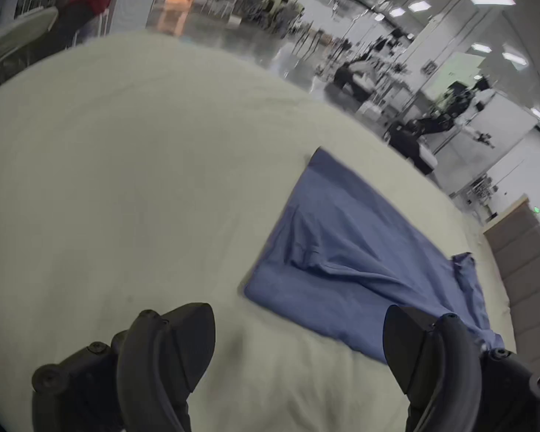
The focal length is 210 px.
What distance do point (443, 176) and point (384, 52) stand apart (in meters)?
2.188

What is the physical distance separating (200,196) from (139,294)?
110mm

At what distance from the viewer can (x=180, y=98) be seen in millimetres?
290

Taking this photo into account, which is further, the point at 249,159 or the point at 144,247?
the point at 249,159

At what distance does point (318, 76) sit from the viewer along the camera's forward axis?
2.936 metres

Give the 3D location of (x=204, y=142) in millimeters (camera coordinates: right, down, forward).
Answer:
(-86, -93, 253)

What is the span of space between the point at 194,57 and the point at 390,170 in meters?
0.601

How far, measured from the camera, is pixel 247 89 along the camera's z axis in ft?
1.323

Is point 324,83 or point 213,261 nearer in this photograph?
point 213,261

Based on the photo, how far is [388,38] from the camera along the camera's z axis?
6.985 ft

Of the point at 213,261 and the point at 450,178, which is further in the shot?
the point at 450,178

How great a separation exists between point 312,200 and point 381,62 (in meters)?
3.748

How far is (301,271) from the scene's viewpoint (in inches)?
7.84

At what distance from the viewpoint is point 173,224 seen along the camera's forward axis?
0.177m

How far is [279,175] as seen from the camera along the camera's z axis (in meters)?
0.275

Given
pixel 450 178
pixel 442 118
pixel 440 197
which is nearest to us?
pixel 440 197

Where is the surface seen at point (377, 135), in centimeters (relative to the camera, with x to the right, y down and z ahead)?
(134.8, -104.2, 229.1)

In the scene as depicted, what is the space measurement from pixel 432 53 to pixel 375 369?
6410mm

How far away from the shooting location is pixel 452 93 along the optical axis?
4.711ft

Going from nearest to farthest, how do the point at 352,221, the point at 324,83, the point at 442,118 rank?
1. the point at 352,221
2. the point at 442,118
3. the point at 324,83

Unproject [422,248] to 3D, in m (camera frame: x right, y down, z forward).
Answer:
(0.282, 0.064, 0.318)

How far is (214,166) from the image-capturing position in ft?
0.776

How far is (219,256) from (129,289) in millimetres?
81
